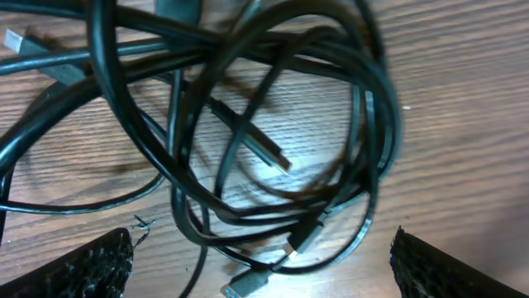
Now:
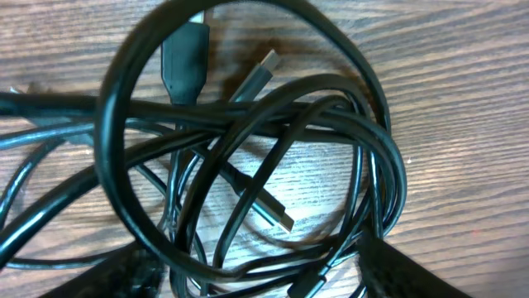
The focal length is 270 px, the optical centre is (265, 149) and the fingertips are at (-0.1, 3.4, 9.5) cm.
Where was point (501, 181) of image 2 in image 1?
[500, 128]
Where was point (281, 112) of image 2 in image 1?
[272, 39]
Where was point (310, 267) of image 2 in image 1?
[308, 216]
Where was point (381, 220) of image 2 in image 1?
[377, 165]
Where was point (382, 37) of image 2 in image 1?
out of view
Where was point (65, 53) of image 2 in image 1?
out of view
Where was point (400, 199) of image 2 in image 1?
[396, 142]
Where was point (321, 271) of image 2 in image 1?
[318, 216]
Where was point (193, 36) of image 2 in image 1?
out of view
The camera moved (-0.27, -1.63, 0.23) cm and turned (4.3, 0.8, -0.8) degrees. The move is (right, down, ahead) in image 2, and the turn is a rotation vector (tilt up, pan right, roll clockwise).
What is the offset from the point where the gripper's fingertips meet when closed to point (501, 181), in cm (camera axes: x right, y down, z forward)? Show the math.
Match in image 1: (500, 128)
Lens distortion: small
With the camera's turn undone = (500, 128) rotated by (-4.3, -0.8, 0.8) degrees = (493, 152)
Parallax in y = 152 - 181 = -29 px
Pixels from centre = 152 - 149 = 3 px
Depth = (focal length * move down - pixels from centre * move ahead) / parallax = (270 * (-1.63) - 3 * 0.23) / (-29) = (-440.1 - 0.69) / (-29) = -440.79 / (-29) = 15.2 cm
Right of the camera ≈ 13.5 cm
Down from the camera ≈ 1.8 cm
From the fingertips = (right, down, depth) - fingertips = (13.5, 1.8, 15.2) - (-0.1, 3.4, 9.5) = (13.6, -1.6, 5.7) cm
Between the fingers? no
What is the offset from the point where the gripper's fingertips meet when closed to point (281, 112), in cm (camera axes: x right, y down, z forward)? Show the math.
Match in image 1: (272, 39)
Lens distortion: small
With the camera's turn undone = (272, 39) rotated by (-4.3, -0.8, 0.8) degrees = (269, 62)
Parallax in y = 62 - 112 = -50 px
Pixels from centre = 62 - 149 = -87 px
Depth = (focal length * move down - pixels from centre * move ahead) / parallax = (270 * (-1.63) - (-87) * 0.23) / (-50) = (-440.1 - (-20.01)) / (-50) = -420.09 / (-50) = 8.4 cm
Right of the camera = (x - centre x) * depth / focal length = (281 - 265) * 8.4 / 270 = 0.5 cm
Down from the camera = (y - centre y) * depth / focal length = (112 - 149) * 8.4 / 270 = -1.2 cm
From the fingertips = (right, down, depth) - fingertips = (0.5, -1.2, 8.4) - (-0.1, 3.4, 9.5) = (0.6, -4.6, -1.1) cm
Between the fingers? no
